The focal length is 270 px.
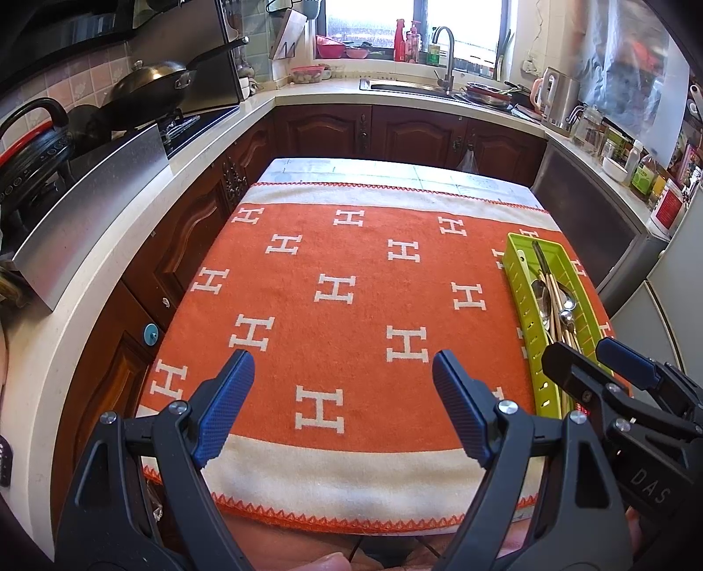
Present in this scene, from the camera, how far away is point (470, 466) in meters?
0.189

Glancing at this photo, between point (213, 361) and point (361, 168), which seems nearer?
point (213, 361)

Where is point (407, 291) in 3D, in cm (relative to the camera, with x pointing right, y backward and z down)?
(8.0, -33.3, 1.9)

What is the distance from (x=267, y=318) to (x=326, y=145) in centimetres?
82.1

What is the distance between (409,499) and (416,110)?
1031mm

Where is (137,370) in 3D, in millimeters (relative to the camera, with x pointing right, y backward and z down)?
(-319, -308, 146)

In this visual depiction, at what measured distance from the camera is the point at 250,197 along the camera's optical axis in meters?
0.476

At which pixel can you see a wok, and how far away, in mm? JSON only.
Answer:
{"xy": [150, 84], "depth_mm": 385}

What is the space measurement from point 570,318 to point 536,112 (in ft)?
4.183

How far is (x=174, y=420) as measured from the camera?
65mm

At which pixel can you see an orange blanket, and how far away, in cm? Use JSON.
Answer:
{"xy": [352, 281], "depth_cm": 34.3}

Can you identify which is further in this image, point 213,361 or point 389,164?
point 389,164

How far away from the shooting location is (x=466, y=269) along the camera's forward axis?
0.361 meters

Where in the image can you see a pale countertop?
[110,246]

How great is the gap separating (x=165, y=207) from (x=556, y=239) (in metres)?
0.724

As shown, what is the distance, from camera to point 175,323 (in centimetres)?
29.1

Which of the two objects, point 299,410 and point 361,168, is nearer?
point 299,410

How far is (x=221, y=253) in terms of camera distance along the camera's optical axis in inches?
14.76

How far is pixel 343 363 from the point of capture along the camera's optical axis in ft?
0.883

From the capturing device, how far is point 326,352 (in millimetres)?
277
